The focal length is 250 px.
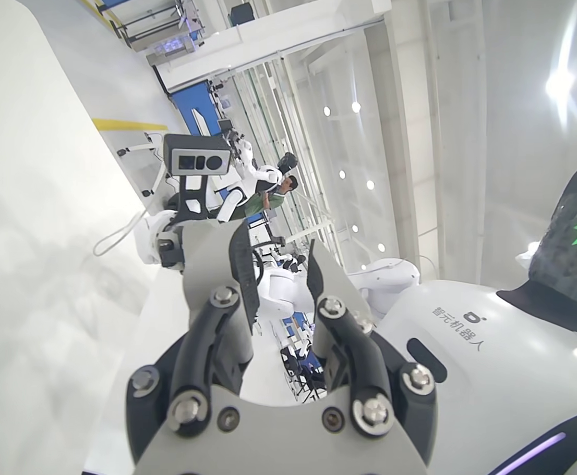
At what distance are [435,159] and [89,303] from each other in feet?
18.76

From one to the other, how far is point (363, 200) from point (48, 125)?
257.44 inches

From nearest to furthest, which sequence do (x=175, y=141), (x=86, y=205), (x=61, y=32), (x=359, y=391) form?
(x=359, y=391)
(x=175, y=141)
(x=86, y=205)
(x=61, y=32)

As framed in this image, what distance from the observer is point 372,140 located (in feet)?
17.56

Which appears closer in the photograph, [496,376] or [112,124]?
[496,376]

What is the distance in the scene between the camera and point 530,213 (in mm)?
3761

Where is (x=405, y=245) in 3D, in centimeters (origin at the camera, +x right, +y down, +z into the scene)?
(277.9, 19.3, 597.5)

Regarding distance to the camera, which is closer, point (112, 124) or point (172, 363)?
point (172, 363)

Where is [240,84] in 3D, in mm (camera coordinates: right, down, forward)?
(-1139, -3658, 5925)

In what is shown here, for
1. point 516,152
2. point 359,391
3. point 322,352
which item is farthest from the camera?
point 516,152

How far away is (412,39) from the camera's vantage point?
4109 millimetres

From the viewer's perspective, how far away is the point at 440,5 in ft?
12.03

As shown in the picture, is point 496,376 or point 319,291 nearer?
point 319,291

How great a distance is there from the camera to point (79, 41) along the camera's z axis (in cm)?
224.7

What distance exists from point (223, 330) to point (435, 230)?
645.2 centimetres

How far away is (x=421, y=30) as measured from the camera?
410.1cm

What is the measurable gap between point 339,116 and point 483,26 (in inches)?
119.58

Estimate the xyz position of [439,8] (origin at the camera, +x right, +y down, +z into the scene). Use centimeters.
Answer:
(234.4, -358.1, 369.8)

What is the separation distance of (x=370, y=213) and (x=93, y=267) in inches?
257.85

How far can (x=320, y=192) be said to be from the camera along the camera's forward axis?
677.1 centimetres

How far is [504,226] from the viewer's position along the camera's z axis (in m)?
4.40

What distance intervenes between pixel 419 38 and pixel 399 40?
35.7 centimetres

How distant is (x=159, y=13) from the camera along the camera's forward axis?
3.83 m
